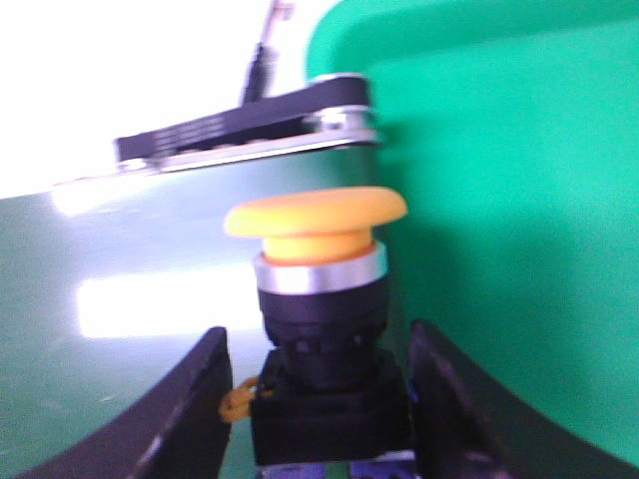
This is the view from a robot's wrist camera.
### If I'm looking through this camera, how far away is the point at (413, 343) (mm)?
109

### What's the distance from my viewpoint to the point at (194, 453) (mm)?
66

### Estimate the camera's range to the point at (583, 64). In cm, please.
23.8

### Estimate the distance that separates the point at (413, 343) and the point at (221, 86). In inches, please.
7.9

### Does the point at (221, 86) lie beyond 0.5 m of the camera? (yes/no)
no

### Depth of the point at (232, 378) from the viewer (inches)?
3.5

